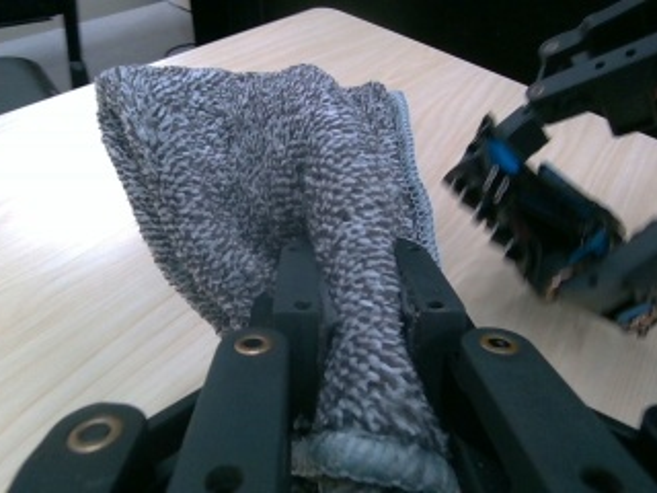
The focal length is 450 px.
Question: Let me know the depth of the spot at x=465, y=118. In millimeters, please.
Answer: 413 millimeters

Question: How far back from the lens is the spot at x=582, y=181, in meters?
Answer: 0.368 meters

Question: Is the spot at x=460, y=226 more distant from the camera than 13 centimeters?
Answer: Yes

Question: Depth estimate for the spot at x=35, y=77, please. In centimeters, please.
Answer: 78.8 centimeters

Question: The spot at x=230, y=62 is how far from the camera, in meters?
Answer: 0.430 meters

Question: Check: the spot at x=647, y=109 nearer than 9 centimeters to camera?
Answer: No

